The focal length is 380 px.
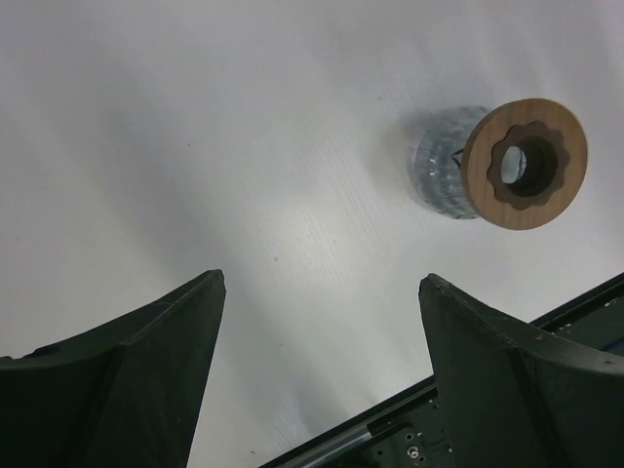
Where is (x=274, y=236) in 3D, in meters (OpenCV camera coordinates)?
(-0.043, 0.002, 0.382)

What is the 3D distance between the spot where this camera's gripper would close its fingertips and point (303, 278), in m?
0.25

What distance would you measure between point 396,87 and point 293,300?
0.776ft

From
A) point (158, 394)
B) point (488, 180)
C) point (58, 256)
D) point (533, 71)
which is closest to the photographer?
point (158, 394)

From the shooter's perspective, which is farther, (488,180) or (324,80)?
(324,80)

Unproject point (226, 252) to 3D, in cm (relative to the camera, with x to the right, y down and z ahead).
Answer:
(-9.0, 1.7, 37.9)

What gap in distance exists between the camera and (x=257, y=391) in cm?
42.2

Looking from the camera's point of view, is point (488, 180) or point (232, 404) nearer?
point (488, 180)

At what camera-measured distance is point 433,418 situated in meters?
0.46

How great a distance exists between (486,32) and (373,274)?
262 millimetres

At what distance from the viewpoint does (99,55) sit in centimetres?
32.1

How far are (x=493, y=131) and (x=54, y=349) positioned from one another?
28.9cm

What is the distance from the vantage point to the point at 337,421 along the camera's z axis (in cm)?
44.8

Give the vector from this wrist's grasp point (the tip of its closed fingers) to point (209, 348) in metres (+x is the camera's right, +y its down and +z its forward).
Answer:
(-0.038, 0.020, -0.017)

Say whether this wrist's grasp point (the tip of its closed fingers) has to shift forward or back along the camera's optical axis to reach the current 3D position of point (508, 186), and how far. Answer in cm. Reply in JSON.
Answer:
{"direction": "forward", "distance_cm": 15.3}

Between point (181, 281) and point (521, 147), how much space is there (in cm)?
32.8

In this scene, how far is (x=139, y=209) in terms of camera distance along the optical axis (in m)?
0.36

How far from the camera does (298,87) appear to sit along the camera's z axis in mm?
351

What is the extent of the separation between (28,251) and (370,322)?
13.61 inches

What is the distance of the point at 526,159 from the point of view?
30.4 centimetres

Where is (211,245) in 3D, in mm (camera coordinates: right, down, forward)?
(-104, 10, 375)

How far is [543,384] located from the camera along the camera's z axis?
65mm

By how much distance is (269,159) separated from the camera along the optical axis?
0.36 metres

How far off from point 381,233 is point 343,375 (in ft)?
0.56

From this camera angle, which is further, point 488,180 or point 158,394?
point 488,180

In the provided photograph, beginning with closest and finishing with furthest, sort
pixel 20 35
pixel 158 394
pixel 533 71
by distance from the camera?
pixel 158 394 < pixel 20 35 < pixel 533 71

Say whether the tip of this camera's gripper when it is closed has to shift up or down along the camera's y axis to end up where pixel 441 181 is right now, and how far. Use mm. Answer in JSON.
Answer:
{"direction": "up", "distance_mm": 66}
